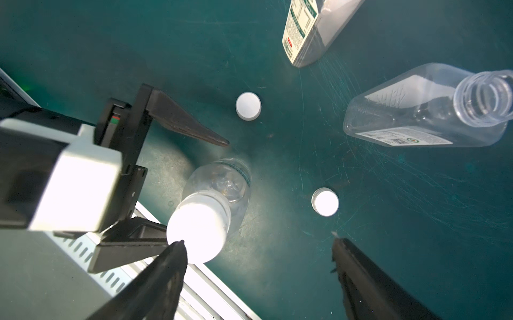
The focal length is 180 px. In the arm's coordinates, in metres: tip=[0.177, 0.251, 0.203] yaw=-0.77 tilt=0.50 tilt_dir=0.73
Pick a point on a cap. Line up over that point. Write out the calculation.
Cap: at (197, 230)
Going straight down, the gripper lands at: (253, 188)
Error right in the image ≈ -0.037 m
Error up in the image ≈ 0.006 m, ignoring height (the point only appears below the landing spot because of the viewpoint)
Image right, in the arm's axes = (cos(yaw), sin(yaw)) = (cos(-0.77), sin(-0.77)) = (0.718, -0.696)
Image up, in the arm's axes = (-sin(yaw), cos(yaw)) = (0.696, 0.718)
Move = error right × image right + error up × image up = -0.037 × (0.718, -0.696) + 0.006 × (0.696, 0.718) = (-0.022, 0.030) m
New position = tip + move = (0.177, 0.251) + (-0.022, 0.030) = (0.155, 0.281) m
Distance to move = √((-0.022)² + 0.030²) = 0.037 m
Already lined up (within 0.02 m)? 0.037 ≥ 0.02, so no
